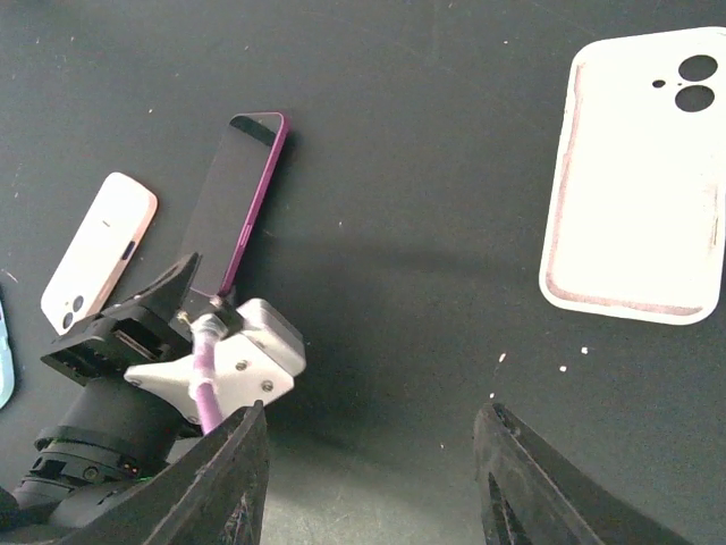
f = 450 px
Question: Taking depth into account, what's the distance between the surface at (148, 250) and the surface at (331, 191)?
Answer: They're about 18.5 cm apart.

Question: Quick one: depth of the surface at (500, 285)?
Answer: It's roughly 24.7 cm from the lens.

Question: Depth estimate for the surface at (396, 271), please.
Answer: I'd estimate 27.7 cm.

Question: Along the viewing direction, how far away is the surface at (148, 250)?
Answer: About 38.7 cm.

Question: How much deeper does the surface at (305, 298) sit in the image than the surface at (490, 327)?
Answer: 5.8 cm farther.

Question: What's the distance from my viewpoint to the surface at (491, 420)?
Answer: The camera is 8.9 cm from the surface at (491, 420).

